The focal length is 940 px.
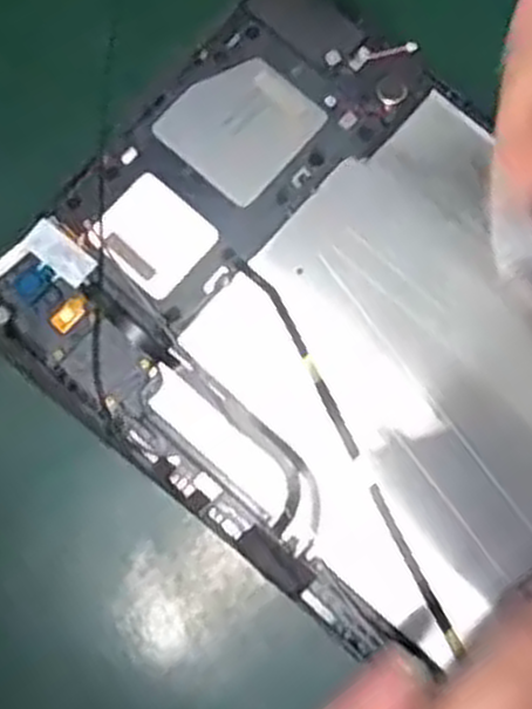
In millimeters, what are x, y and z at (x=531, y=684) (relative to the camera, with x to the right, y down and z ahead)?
(53, 64, 188)

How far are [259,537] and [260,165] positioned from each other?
0.111 metres

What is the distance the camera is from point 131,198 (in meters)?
0.297

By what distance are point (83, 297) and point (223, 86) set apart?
0.079 m

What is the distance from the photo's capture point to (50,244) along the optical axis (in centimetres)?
29.6

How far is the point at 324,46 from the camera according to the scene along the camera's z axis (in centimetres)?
29.3

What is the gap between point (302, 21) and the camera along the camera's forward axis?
0.967 ft

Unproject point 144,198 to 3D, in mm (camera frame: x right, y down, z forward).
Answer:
(-37, -50, 297)

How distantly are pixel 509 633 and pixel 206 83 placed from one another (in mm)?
190

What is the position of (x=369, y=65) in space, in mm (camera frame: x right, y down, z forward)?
(33, -93, 290)

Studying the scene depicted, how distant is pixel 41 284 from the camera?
0.294 metres

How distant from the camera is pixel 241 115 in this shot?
0.295 meters

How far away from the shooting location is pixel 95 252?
295mm

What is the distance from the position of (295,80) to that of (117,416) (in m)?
0.117

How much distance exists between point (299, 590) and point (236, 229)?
0.108 metres

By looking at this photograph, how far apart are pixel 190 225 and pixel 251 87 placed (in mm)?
49

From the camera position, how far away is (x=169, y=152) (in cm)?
29.7

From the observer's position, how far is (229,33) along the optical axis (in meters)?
0.297
